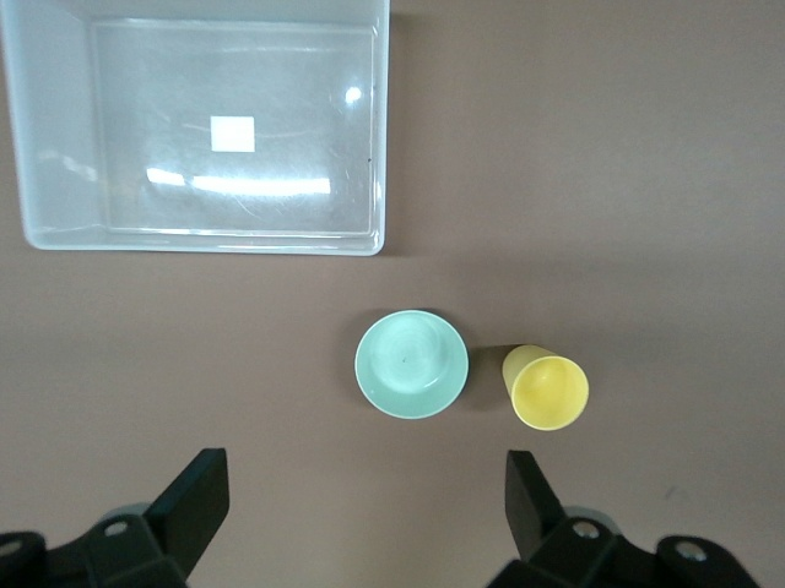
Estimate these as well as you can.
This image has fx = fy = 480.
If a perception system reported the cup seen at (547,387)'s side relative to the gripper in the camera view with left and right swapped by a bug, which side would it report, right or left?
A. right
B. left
B

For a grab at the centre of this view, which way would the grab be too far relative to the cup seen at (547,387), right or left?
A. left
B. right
A

